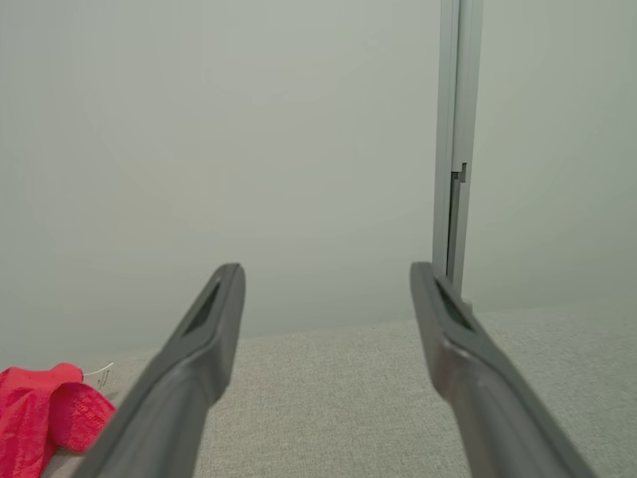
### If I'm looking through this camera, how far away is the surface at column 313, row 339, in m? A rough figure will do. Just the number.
0.47

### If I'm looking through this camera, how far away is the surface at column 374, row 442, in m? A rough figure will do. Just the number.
0.30

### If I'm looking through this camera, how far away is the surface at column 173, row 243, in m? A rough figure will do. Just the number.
0.70

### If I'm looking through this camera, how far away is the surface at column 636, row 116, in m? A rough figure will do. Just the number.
0.71

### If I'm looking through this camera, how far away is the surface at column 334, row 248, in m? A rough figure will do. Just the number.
0.73

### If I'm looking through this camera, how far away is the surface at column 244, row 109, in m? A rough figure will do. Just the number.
0.65

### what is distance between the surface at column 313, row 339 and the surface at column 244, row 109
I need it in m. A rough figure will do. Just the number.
0.37

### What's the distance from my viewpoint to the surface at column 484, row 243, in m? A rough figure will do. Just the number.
0.77

